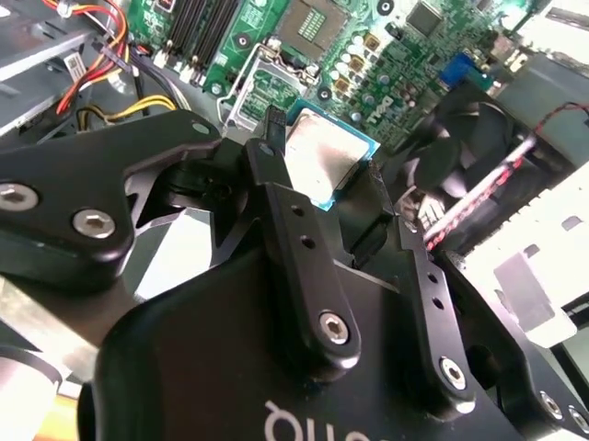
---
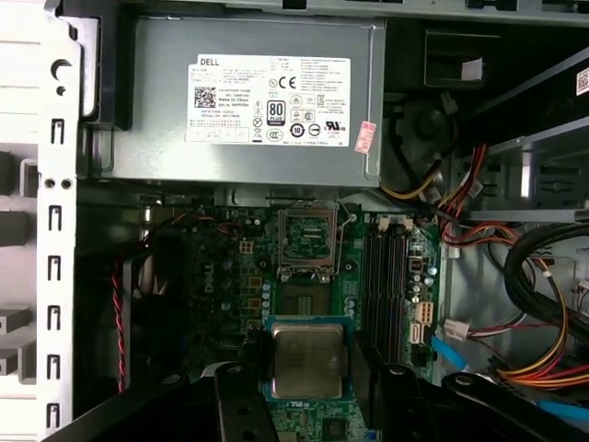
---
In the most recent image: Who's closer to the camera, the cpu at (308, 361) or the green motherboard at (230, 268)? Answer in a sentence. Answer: The closer one is the cpu.
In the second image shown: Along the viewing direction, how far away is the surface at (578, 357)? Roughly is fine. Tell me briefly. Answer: 34 cm.
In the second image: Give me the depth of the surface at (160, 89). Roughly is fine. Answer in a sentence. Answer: It's about 17 cm away.
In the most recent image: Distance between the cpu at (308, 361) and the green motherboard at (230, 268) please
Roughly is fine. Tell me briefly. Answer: ~18 cm
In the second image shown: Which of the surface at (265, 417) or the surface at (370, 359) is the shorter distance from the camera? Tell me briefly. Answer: The surface at (265, 417), by the look of it.
